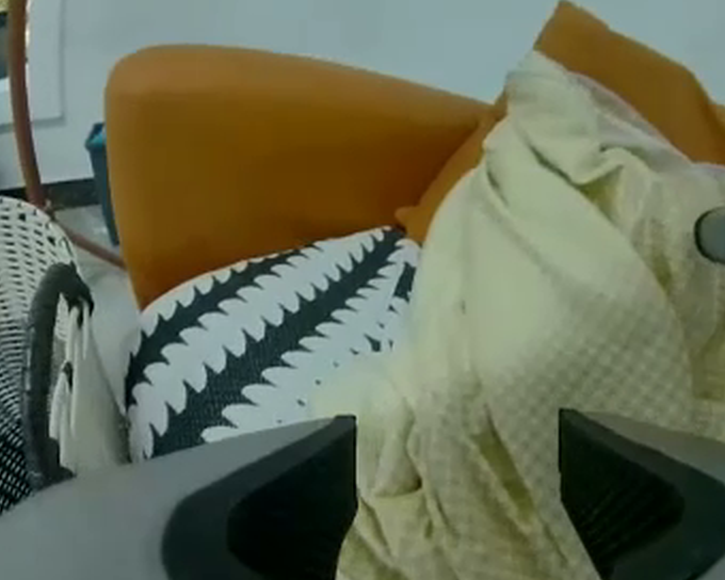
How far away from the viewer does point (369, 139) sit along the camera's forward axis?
273 mm

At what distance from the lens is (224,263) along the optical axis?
294mm

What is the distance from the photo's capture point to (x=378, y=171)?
0.974 ft

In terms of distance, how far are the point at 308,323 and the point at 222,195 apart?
0.12m

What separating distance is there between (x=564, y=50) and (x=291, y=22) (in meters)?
0.87

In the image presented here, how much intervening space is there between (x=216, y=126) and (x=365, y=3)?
0.94m

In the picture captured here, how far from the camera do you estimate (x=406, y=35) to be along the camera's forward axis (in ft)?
2.88

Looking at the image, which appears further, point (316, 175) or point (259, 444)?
point (316, 175)

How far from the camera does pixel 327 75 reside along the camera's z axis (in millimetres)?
246

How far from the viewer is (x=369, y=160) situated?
0.942ft

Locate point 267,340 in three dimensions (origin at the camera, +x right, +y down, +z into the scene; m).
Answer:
(-0.067, 0.035, 0.233)

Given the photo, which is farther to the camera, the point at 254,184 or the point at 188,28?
the point at 188,28

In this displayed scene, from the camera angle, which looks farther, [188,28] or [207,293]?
[188,28]

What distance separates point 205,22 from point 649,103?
103.9 centimetres

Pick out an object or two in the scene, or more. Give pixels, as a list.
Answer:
- yellow garment (551,288)

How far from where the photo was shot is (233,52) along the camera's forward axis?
0.702 feet

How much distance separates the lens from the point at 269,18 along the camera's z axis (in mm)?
764

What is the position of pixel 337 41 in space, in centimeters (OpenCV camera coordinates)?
(-11.5, -75.4, 85.6)
